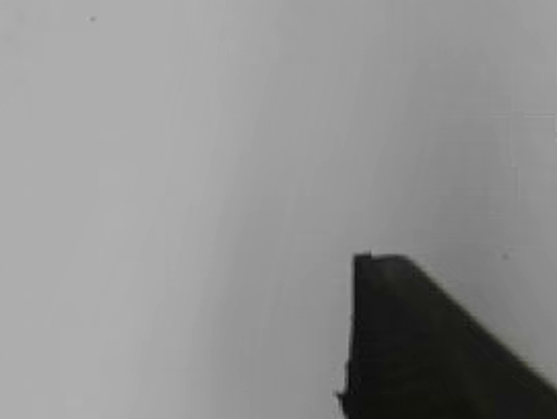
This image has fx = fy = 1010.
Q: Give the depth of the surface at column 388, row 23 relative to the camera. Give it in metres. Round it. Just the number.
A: 0.41
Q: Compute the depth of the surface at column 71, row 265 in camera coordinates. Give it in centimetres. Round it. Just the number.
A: 38
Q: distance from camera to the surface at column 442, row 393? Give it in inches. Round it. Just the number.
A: 4
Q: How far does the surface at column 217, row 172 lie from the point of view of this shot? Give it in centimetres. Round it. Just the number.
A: 39
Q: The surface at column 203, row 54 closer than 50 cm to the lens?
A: yes
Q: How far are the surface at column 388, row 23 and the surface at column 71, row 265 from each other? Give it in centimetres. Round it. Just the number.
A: 16
